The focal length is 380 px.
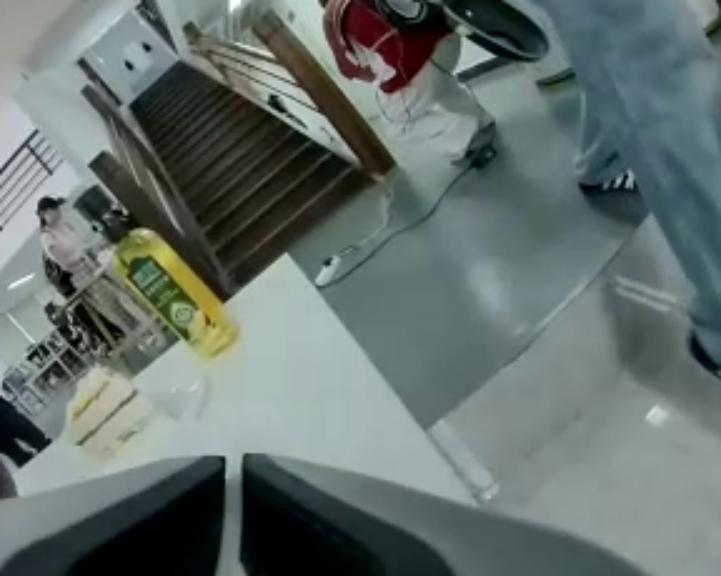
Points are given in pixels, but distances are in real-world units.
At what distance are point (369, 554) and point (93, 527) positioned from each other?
5.5 centimetres

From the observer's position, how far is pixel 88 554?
5.0 centimetres

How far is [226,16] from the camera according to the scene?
3.533 metres

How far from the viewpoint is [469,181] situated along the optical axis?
1707 mm

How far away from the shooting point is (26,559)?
0.135 feet

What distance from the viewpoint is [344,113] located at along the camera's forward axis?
2.258 m

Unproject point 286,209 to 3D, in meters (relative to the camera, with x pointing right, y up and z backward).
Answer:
(-0.501, 0.555, -2.584)

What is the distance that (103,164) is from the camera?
6.257ft

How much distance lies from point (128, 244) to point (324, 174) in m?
2.465

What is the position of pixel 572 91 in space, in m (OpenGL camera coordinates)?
(1.070, 0.907, -1.711)

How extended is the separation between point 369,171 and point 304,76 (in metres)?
0.732

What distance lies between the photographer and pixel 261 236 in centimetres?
253.9

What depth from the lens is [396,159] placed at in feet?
8.107

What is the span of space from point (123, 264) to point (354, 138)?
2.248 metres

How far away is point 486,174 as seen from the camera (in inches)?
65.27

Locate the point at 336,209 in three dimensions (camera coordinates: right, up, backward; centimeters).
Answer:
(-14.4, 51.6, -247.3)
